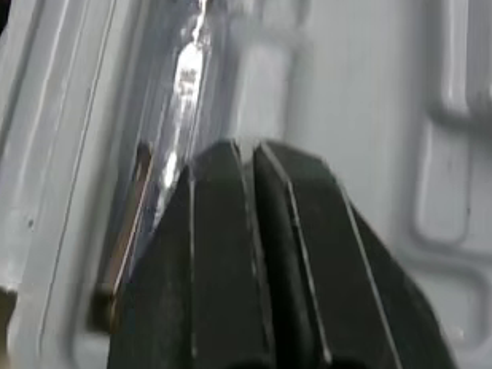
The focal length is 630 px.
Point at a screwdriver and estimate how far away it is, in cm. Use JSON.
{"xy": [185, 112], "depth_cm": 10.6}
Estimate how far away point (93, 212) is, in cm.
9.1
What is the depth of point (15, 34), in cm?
9.7
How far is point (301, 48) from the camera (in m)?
0.118
